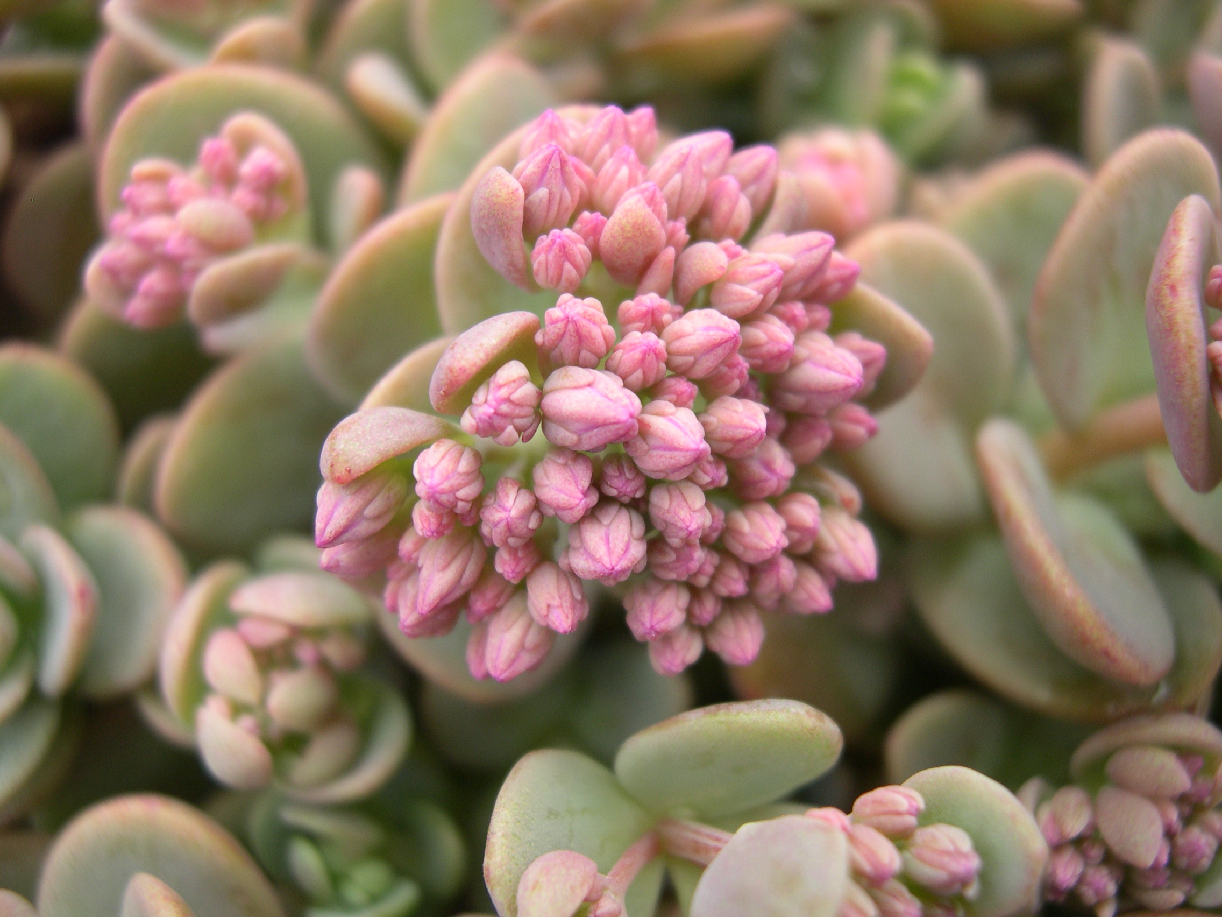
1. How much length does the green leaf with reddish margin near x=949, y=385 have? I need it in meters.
0.020 metres
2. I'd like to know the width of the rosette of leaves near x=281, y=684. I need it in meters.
0.015 metres
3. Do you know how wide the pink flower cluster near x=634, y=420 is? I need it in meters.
0.033 metres
